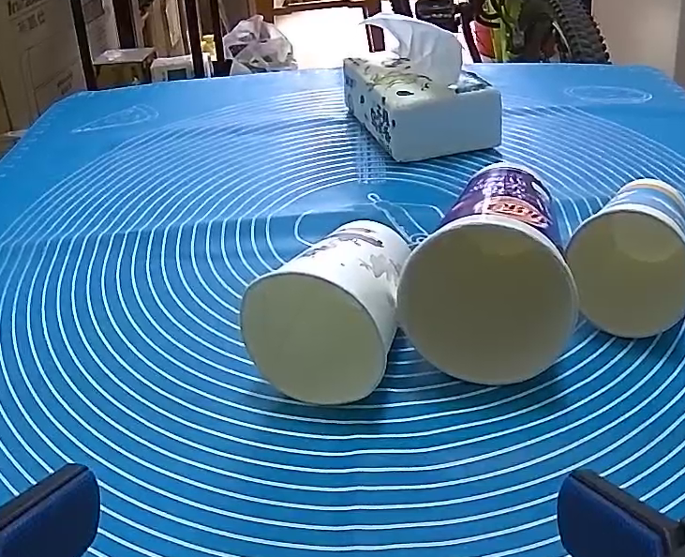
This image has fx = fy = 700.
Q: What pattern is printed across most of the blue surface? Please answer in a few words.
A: White concentric circles
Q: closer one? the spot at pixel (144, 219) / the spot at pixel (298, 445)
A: the spot at pixel (298, 445)
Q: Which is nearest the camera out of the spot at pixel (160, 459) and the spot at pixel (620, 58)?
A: the spot at pixel (160, 459)
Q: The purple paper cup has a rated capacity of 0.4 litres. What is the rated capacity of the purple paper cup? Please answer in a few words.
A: 0.4 litres
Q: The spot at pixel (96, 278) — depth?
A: 41.8 centimeters
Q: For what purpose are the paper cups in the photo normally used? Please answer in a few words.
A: Holding beverages
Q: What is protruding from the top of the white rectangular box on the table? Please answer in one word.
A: Tissue
